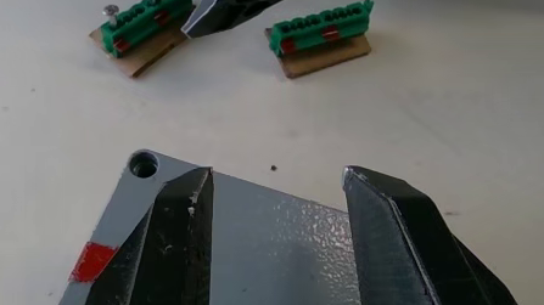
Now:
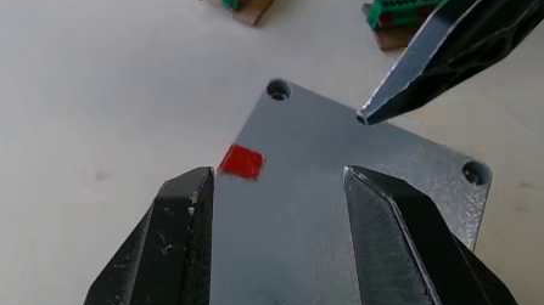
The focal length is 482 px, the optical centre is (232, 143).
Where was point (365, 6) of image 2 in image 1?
[267, 31]
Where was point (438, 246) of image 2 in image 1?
on the gripper
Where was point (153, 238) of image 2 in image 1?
on the gripper
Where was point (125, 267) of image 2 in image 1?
on the gripper
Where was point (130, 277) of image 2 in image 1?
on the gripper
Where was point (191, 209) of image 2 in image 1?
on the gripper
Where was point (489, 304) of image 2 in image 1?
on the gripper
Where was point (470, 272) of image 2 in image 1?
on the gripper
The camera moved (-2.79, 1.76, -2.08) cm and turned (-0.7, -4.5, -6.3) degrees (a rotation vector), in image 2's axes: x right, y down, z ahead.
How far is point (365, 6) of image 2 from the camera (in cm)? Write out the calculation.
Same point in image 1: (267, 31)
Lens distortion: small
Corrected for the turn = (267, 31) rotated by (0.7, 4.5, 6.3) degrees = (318, 30)
Disparity in x = 318 − 365 = -47 px
Pixels from centre = 318 − 232 = 86 px
Depth = (focal length × move right − pixels from centre × move ahead) ÷ disparity = (482 × (-2.79) − 86 × (-2.08)) ÷ (-47) = (-1344.78 − (-178.88)) ÷ (-47) = -1165.9 ÷ (-47) = 24.8 cm
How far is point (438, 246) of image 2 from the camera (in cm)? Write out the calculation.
Same point in image 1: it moves with the camera, so can't triangulate
Estimated depth ≈ 6.8 cm
